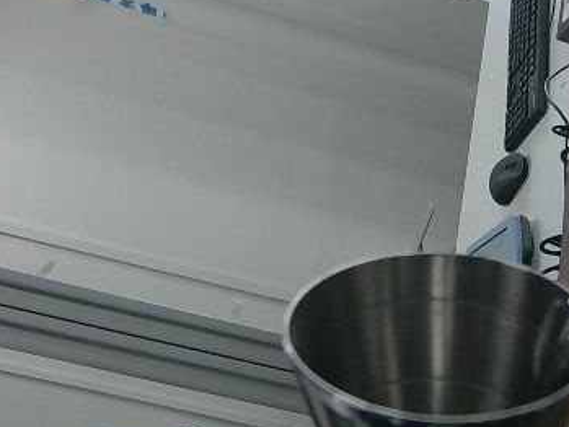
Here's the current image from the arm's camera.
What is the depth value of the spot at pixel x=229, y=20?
About 262.0 cm from the camera.
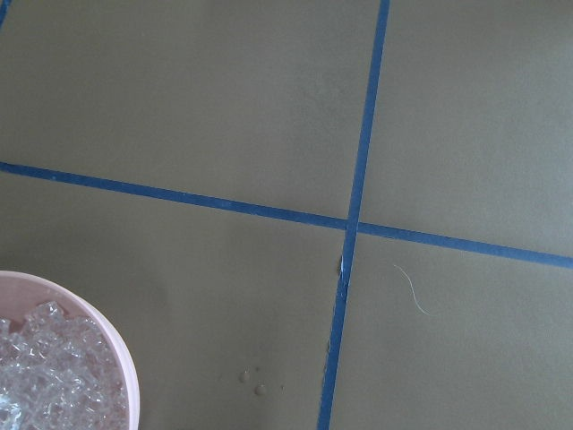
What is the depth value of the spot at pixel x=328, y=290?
About 37.4 cm from the camera.
